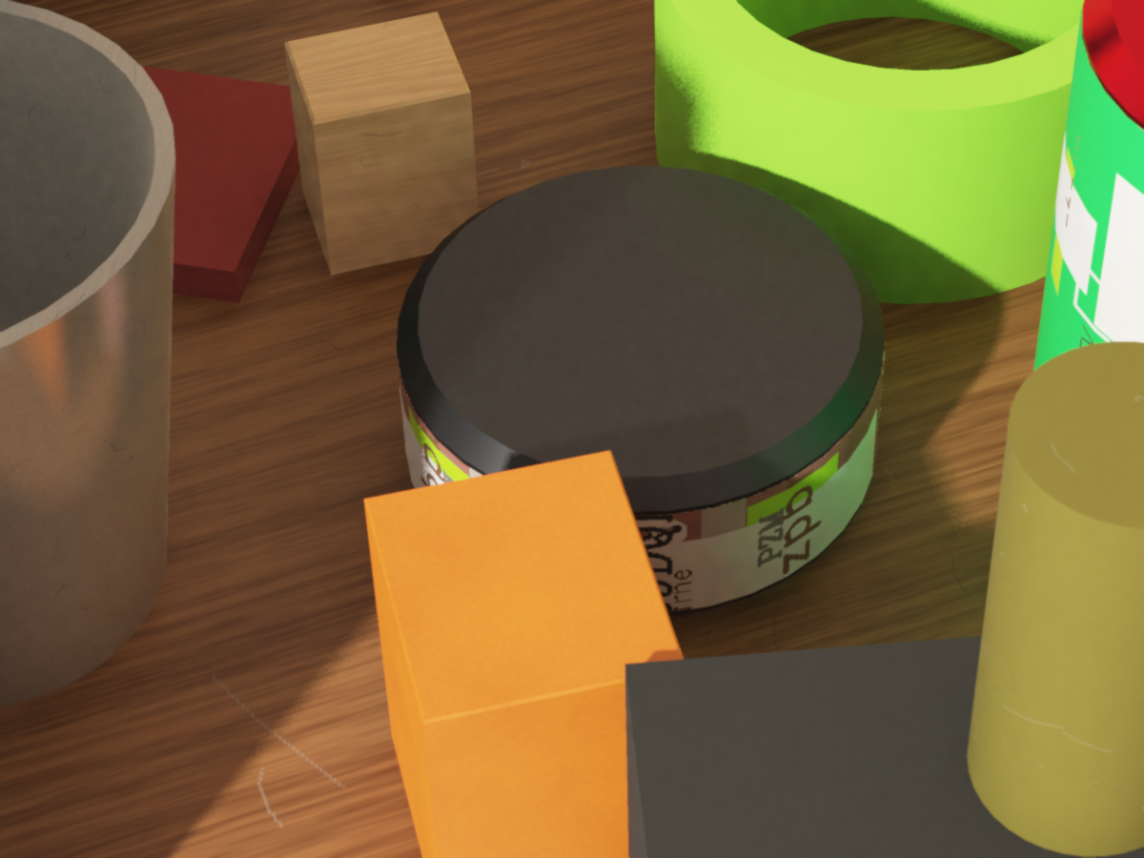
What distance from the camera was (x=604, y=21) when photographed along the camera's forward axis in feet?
1.984

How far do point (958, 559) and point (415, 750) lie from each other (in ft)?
0.389

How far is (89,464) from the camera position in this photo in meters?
0.445

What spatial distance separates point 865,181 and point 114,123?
0.142 meters

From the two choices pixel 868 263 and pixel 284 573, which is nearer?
pixel 284 573

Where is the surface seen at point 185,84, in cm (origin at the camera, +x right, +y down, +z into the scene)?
(-7.9, -7.0, 58.1)

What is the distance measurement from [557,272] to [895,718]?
0.135 meters

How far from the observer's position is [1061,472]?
0.336 meters

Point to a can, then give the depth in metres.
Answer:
(656, 365), 0.485 metres

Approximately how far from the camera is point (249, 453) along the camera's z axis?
0.521m

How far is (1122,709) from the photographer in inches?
13.97

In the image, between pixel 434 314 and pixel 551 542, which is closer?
pixel 551 542

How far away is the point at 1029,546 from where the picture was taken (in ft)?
1.126

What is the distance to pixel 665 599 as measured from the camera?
1.587 feet

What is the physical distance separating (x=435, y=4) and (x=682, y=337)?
0.150 m

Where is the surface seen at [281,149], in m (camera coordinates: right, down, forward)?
(-0.058, -0.056, 0.566)

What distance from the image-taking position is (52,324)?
1.356 feet

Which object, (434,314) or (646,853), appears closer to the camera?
(646,853)
